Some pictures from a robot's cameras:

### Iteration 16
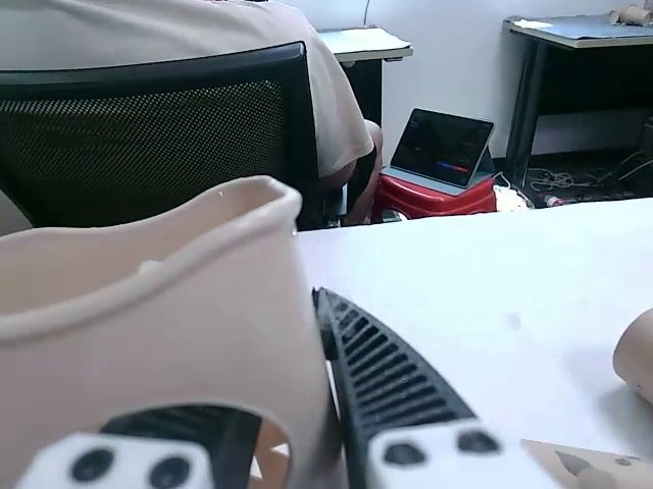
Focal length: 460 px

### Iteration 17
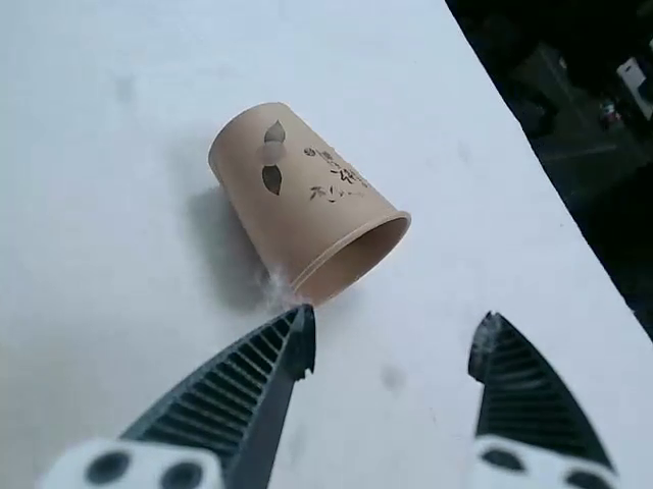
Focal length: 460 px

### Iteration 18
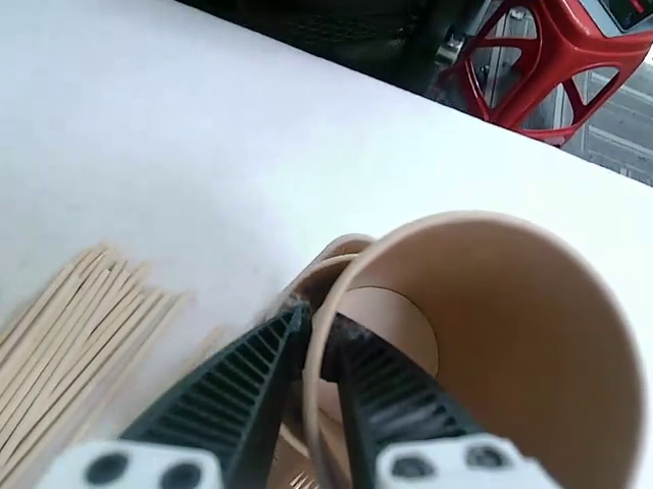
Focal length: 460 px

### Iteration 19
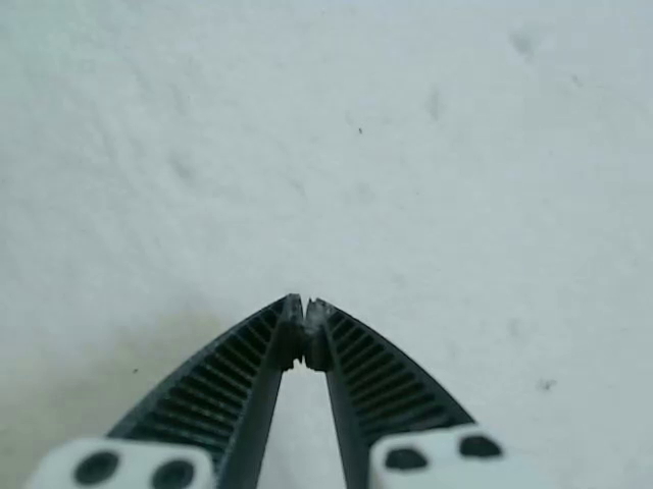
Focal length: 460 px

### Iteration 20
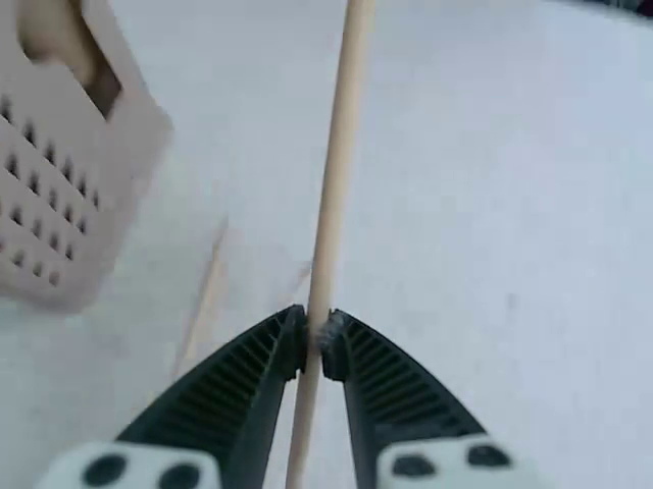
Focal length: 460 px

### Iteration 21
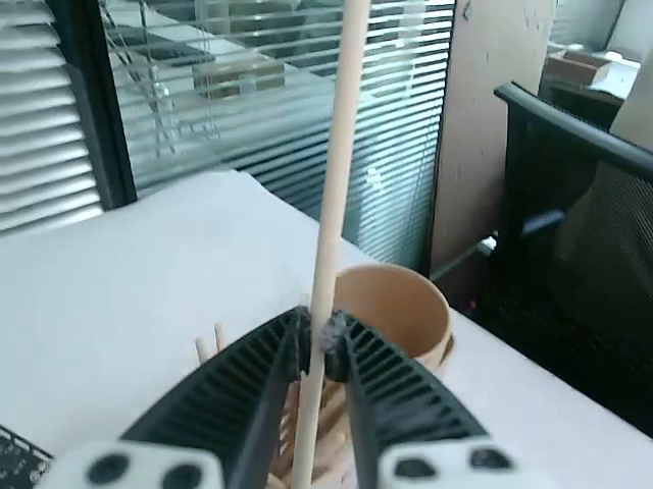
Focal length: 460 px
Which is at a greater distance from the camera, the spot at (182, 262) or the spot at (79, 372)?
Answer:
The spot at (182, 262)
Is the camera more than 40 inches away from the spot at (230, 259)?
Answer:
No
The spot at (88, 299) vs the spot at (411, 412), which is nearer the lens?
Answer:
The spot at (411, 412)
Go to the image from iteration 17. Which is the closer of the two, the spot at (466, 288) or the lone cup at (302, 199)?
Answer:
The lone cup at (302, 199)
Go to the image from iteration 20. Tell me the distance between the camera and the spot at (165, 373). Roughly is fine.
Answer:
Approx. 12 inches
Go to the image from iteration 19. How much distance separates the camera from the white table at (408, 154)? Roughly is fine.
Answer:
Approx. 10 inches
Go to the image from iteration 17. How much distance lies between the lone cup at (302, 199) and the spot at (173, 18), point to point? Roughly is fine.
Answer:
Approx. 6 inches
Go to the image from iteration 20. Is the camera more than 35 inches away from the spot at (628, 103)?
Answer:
No
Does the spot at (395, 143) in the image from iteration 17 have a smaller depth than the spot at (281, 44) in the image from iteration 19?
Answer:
No
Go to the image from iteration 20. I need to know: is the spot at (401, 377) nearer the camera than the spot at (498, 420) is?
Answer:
Yes
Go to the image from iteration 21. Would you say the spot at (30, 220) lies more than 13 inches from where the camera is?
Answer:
Yes
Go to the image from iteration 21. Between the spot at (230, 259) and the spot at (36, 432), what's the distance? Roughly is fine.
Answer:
Approx. 11 inches
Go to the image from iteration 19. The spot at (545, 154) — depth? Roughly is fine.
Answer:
Approx. 10 inches
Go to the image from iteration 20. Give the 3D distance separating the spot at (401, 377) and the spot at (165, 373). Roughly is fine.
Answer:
Approx. 9 inches
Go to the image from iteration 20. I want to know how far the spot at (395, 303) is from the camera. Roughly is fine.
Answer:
Approx. 12 inches
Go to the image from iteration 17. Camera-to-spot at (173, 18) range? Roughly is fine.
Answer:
Approx. 11 inches
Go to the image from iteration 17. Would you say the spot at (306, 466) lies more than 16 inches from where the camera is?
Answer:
No
